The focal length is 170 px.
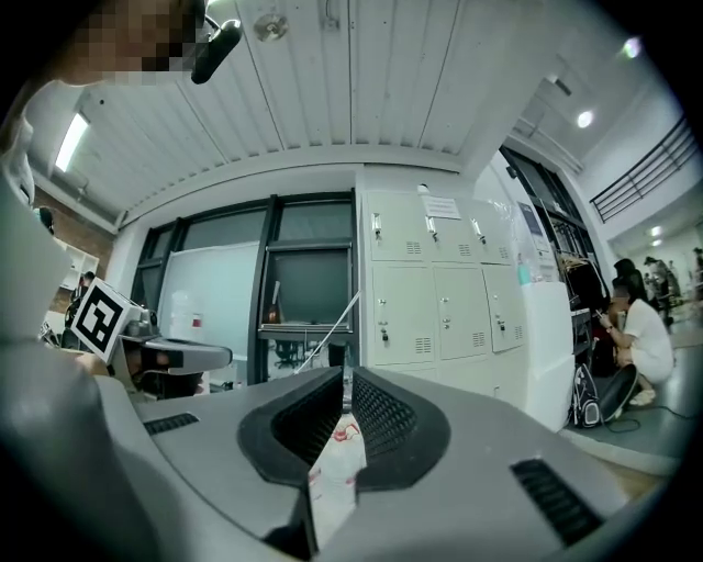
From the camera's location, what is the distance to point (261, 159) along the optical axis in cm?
146.3

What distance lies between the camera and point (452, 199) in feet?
2.729

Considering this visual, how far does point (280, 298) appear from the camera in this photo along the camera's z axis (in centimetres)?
167.2

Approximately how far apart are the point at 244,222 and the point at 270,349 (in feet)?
5.233

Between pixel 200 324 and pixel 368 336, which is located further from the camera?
pixel 200 324

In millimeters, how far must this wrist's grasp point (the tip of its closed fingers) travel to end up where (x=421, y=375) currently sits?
672

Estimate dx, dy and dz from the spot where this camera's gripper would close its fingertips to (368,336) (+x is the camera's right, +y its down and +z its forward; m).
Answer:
(0.098, 0.151, 0.554)

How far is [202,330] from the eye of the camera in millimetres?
1082

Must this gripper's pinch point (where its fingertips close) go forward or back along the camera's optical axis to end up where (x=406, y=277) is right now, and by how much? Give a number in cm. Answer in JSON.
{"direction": "forward", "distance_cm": 61.3}

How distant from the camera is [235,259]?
1649mm

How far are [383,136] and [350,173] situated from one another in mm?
535

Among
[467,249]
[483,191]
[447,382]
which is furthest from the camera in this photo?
[483,191]

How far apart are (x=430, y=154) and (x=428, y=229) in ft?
4.609

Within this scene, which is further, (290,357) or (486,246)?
(290,357)

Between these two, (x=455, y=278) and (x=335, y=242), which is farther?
(x=335, y=242)

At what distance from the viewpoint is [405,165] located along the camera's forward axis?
1.494m

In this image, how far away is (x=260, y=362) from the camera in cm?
137.0

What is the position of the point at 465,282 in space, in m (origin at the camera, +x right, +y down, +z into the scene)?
(0.572, -0.019, 0.702)

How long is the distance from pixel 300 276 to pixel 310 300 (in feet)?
0.881

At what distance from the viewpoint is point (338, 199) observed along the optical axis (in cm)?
180.8

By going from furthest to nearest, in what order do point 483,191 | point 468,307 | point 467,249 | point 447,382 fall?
1. point 483,191
2. point 467,249
3. point 468,307
4. point 447,382

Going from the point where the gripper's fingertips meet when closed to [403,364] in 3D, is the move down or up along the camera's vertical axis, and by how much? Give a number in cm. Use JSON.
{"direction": "down", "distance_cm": 26.8}

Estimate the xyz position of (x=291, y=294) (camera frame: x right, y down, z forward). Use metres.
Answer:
(-0.564, 0.083, 1.666)

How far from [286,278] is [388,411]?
1740mm

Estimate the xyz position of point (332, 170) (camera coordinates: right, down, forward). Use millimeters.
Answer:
(-142, -1171, 1474)

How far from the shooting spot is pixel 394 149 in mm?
1426

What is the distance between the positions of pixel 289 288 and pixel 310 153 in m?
1.454
